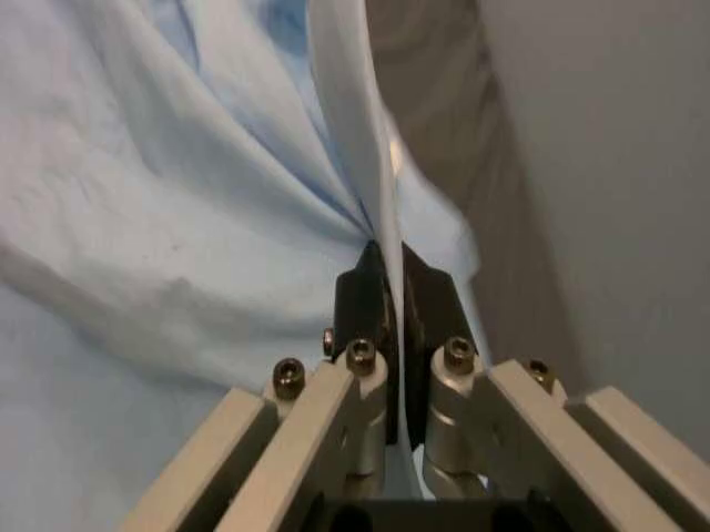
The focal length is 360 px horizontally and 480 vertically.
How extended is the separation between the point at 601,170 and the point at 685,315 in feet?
0.45

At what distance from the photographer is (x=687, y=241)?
0.32 m

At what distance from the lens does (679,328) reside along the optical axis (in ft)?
1.07

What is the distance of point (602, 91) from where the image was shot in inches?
15.63

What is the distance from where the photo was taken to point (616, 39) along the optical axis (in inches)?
15.17

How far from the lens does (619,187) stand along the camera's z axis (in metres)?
0.38

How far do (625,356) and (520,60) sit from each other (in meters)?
0.32

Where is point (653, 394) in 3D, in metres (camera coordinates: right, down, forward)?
(0.290, 0.090, 0.342)

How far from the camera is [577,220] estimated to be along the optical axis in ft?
1.37

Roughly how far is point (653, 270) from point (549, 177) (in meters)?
0.14

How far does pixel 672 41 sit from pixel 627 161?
0.283ft

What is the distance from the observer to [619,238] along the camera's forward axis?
1.233ft

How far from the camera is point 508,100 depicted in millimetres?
514

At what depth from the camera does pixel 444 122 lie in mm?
418

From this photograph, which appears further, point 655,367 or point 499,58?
point 499,58

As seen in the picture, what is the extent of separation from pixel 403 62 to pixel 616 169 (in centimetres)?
24.8

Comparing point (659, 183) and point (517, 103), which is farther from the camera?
point (517, 103)

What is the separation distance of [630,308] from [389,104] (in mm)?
294

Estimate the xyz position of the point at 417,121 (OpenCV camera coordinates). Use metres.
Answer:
(0.073, -0.123, 0.400)

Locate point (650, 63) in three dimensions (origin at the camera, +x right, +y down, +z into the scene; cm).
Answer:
(29.8, -15.3, 35.5)
